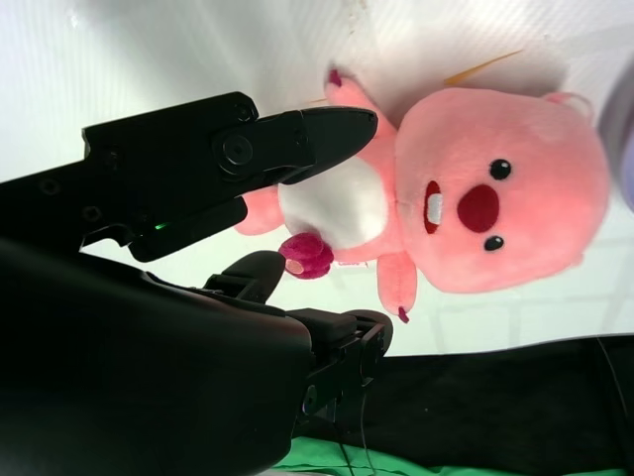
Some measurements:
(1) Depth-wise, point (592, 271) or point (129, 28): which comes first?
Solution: point (129, 28)
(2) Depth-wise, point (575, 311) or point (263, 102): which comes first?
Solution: point (263, 102)
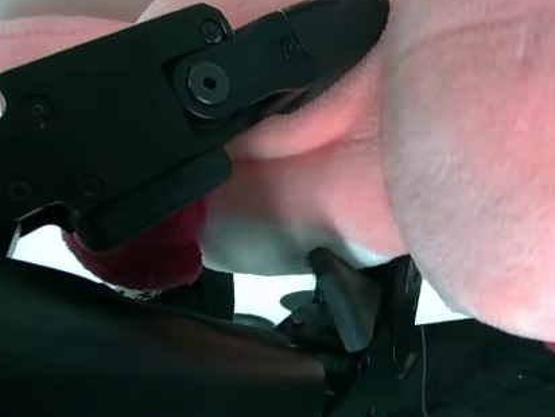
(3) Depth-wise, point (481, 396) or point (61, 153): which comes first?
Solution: point (61, 153)
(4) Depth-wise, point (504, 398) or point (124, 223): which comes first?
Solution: point (124, 223)
